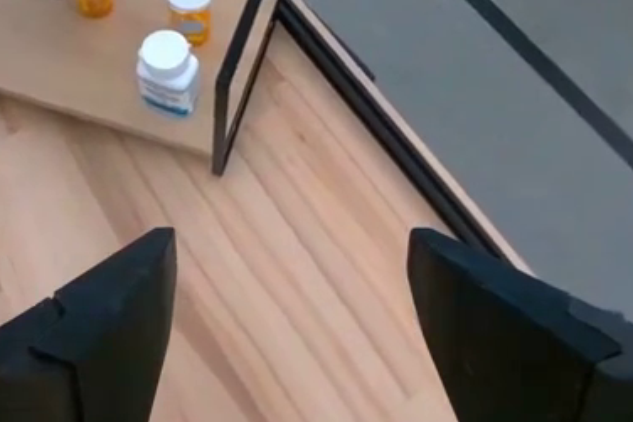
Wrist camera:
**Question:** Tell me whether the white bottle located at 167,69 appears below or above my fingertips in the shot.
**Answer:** above

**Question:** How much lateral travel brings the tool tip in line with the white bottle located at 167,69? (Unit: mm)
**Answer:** left by 75mm

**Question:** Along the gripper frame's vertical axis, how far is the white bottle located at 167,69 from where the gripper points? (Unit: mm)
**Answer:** down by 39mm

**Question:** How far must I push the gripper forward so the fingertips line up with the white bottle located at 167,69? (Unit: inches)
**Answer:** 13.8in

